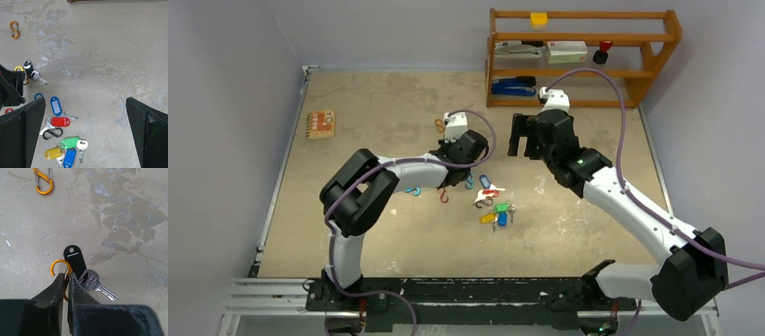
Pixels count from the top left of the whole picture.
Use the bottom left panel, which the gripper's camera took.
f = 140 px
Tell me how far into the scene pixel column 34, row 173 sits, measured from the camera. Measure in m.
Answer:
0.176 m
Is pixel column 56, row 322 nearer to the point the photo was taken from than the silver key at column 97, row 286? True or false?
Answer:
true
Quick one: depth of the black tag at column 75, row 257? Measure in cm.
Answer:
16.8 cm
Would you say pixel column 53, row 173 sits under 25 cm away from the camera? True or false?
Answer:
true
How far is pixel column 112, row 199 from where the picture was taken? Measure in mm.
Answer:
181 mm
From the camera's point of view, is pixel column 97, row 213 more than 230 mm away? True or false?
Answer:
false
